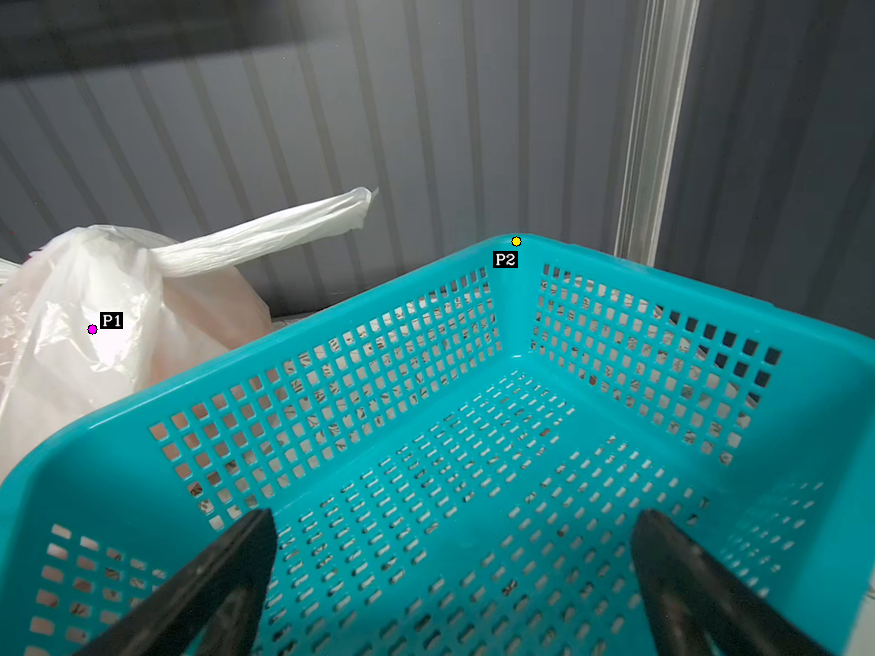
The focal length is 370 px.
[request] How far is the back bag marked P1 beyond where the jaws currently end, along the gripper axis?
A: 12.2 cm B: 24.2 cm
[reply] A
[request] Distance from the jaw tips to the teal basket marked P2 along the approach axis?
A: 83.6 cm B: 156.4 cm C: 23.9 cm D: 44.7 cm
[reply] C
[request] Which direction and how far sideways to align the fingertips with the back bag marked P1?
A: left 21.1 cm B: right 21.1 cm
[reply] A
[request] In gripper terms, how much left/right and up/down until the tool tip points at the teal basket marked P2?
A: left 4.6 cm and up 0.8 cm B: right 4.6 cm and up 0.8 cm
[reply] B
